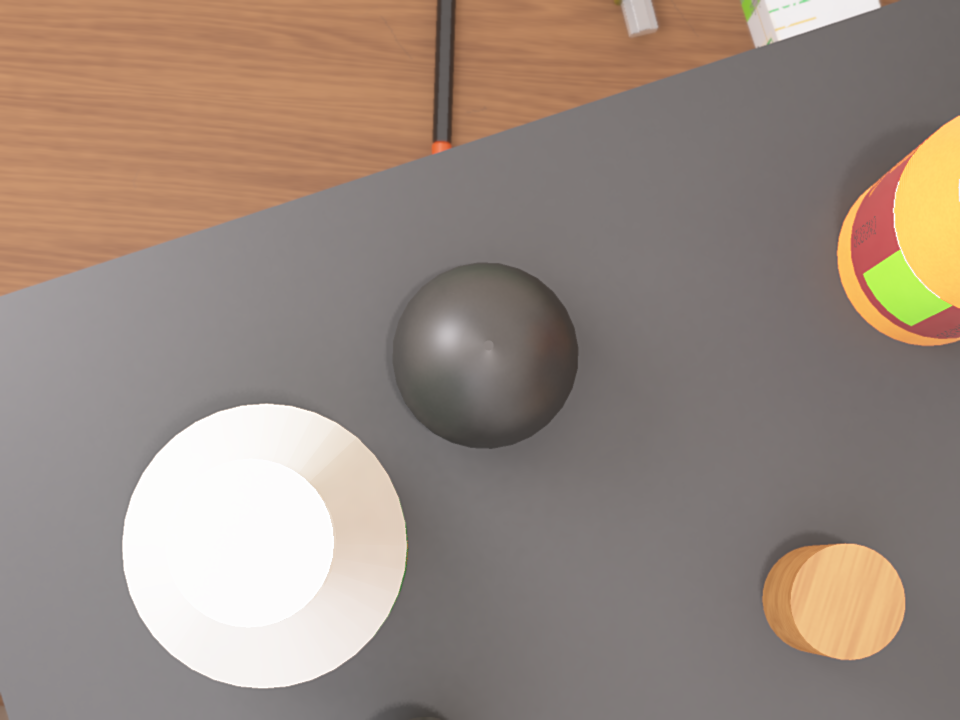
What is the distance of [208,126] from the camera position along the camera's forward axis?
2.790 ft

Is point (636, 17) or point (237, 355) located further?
point (636, 17)

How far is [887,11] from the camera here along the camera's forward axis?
50.0 cm

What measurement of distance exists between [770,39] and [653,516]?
15.46 inches

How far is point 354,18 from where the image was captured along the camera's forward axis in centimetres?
85.7

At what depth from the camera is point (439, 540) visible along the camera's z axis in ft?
1.59

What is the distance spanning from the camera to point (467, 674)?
18.91 inches

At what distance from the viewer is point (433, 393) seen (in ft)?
1.48

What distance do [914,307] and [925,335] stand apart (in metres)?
0.02

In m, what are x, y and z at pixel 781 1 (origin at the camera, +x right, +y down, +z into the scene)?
(0.122, -0.145, 0.820)

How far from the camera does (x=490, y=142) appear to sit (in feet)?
1.62

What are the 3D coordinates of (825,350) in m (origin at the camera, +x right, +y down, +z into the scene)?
(0.084, -0.002, 0.491)

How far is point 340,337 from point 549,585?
0.255 ft

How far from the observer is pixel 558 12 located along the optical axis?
2.822ft

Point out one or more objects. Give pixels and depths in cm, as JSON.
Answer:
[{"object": "bottle", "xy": [265, 546], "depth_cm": 36.2}]

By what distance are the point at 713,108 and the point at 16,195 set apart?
1.408ft

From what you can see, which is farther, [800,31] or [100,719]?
[800,31]

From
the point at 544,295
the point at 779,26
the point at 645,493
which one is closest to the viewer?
the point at 544,295
